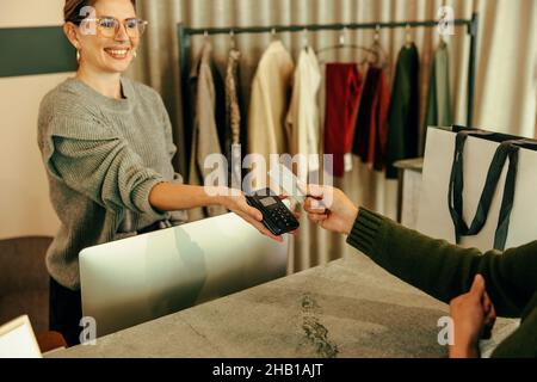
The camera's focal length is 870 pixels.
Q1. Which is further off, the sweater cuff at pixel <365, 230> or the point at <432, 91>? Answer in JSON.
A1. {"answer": "point at <432, 91>"}

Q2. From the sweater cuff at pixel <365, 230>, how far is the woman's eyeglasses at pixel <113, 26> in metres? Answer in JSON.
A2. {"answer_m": 0.73}

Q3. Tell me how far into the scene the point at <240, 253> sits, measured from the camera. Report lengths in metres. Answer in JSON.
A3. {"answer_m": 1.72}

